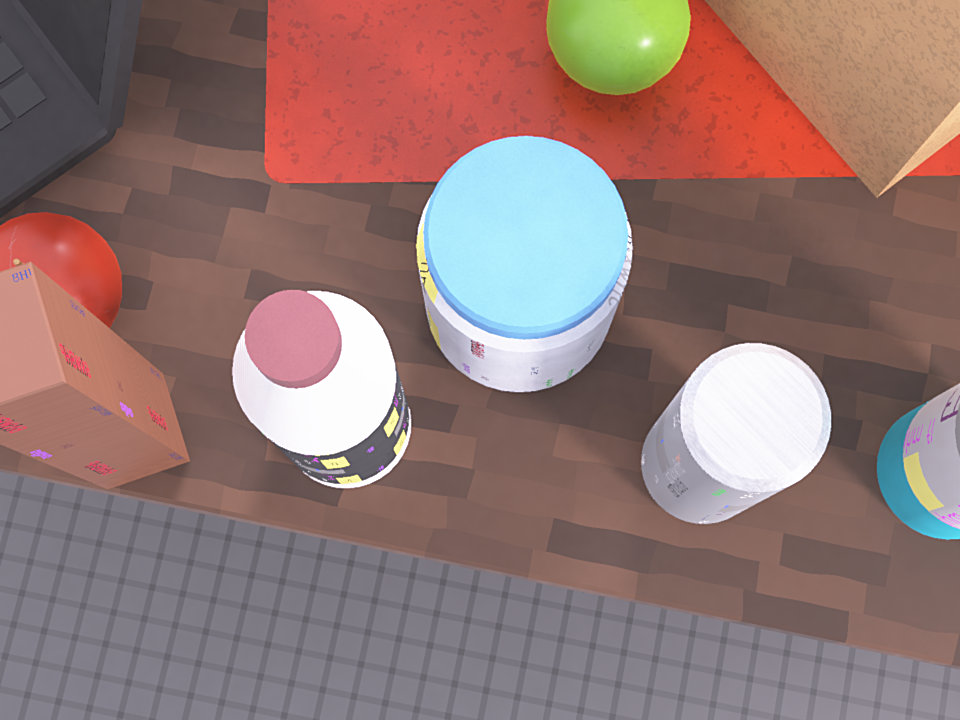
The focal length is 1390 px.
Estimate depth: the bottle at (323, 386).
Close to 46.5 cm.
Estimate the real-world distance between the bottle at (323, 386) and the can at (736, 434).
Best guess: 14.4 cm.
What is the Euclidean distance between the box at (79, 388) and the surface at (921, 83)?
They're about 33.6 cm apart.
